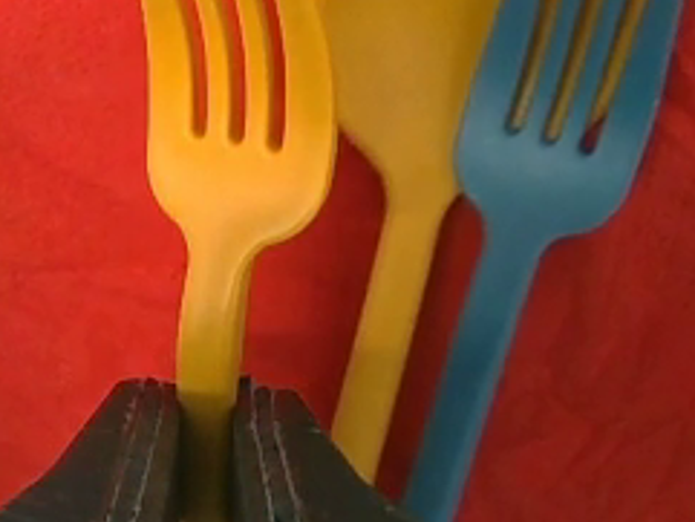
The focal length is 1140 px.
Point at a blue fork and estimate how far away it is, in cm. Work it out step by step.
Location: (546, 177)
Opposite edges: (455, 168), (610, 215)
Span in the image = √((610 − 455)² + (215 − 168)²) = 162 px
Physical span ≈ 2.0 cm
Distance from the camera = focal length × physical span / span in the image = 1140 × 2.0 / 162 = 14.1 cm
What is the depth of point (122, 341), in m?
0.174
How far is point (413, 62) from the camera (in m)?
0.143
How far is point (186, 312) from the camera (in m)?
0.133
